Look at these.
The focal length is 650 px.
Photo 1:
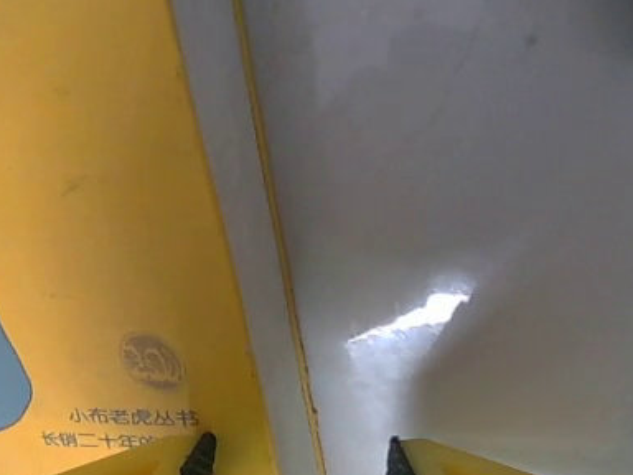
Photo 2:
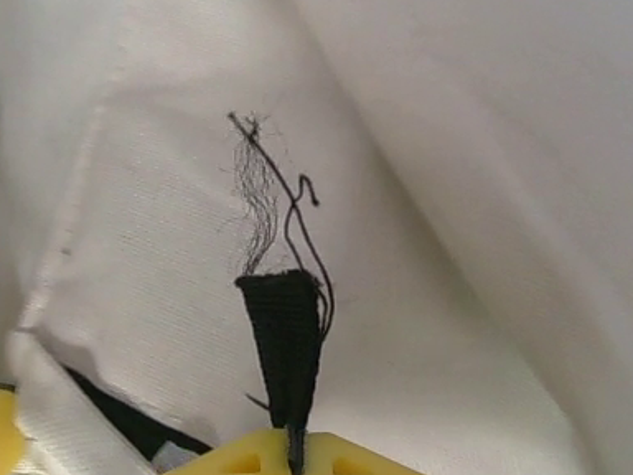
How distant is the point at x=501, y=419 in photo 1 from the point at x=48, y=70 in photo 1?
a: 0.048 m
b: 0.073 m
b: 0.073 m
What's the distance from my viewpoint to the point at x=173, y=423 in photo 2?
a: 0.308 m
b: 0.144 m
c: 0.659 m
b: 0.144 m
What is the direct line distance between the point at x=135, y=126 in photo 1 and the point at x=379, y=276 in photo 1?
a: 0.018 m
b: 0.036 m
b: 0.036 m
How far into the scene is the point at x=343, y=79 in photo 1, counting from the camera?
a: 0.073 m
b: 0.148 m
a: 0.073 m
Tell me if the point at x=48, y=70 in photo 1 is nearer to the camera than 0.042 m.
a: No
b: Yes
a: No
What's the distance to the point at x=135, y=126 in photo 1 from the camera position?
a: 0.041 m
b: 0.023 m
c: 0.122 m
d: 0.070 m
d: 0.070 m
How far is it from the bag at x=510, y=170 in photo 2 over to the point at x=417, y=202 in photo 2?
0.020 m.
